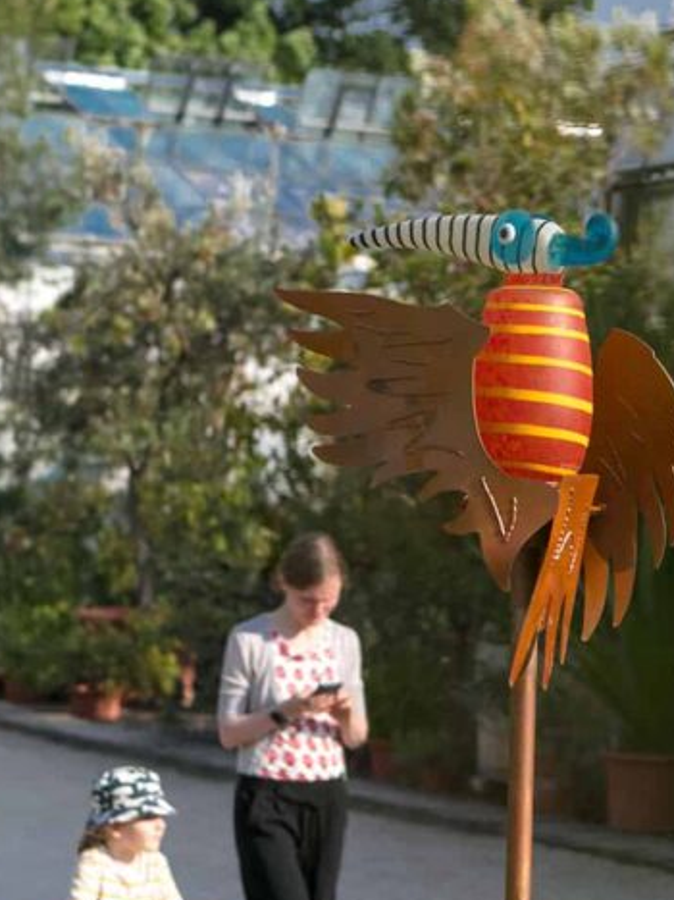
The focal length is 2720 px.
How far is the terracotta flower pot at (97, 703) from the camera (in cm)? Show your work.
Opposite edges: (69, 702), (124, 702)
Physical size ≈ 39.6 cm
Apparent size = 124 - 69 = 55 px
Distance = focal length · physical size / apparent size = 2720 · 39.6 / 55 = 1958.4 cm
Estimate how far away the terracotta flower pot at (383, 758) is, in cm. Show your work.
Opposite edges: (378, 736), (383, 781)
Physical size ≈ 25.4 cm
Apparent size = √((383 - 378)² + (781 - 736)²) = 45 px
Distance = focal length · physical size / apparent size = 2720 · 25.4 / 45 = 1535.3 cm
